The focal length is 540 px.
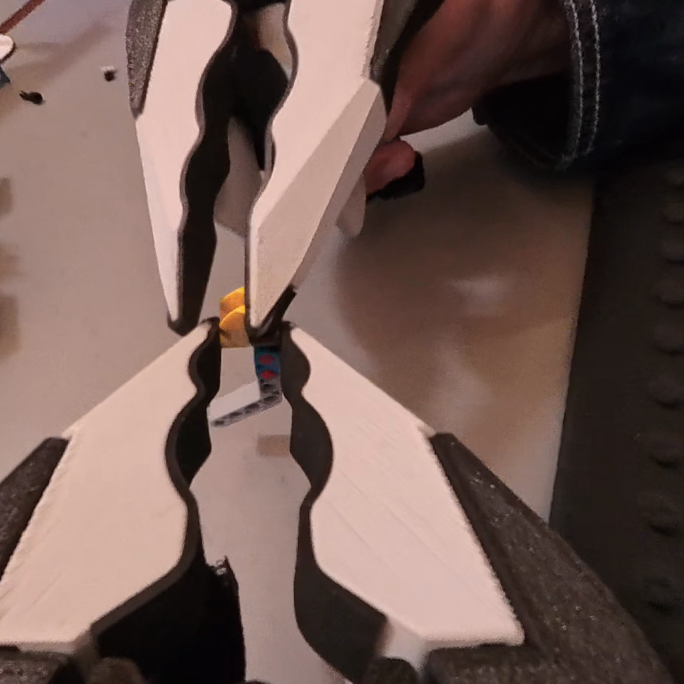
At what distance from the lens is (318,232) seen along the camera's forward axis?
0.432 ft

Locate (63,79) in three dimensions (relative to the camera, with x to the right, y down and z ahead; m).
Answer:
(-0.225, -0.206, 0.408)

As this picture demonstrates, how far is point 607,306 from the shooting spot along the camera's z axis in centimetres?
22.2

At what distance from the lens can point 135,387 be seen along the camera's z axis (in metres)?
0.101

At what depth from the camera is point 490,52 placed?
8.66 inches

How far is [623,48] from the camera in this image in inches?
9.12

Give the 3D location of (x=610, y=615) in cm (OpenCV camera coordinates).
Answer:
(3.2, 3.4, 7.0)

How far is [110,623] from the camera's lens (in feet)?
0.190

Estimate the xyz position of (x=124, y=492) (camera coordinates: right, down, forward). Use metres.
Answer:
(-0.034, 0.023, 0.077)

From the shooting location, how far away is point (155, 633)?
63mm

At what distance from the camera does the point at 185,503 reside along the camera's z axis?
0.076m

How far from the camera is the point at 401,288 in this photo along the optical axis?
25.2 centimetres
